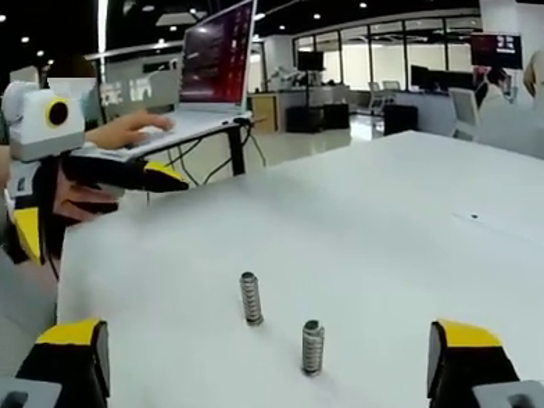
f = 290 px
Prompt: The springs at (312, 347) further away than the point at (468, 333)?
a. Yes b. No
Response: a.

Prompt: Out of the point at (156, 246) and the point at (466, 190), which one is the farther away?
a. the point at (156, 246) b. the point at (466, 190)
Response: b.

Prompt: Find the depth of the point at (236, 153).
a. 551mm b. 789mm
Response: b.

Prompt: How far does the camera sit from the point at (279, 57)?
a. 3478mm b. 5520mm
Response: b.

